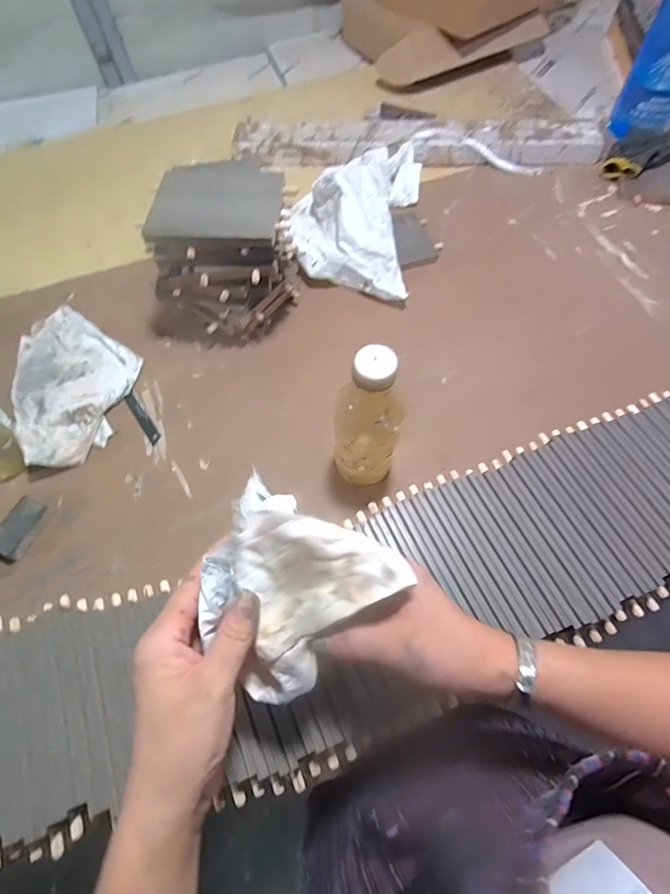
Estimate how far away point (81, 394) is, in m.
0.606
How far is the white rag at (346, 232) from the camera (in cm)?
73.0
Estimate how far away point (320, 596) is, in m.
0.260
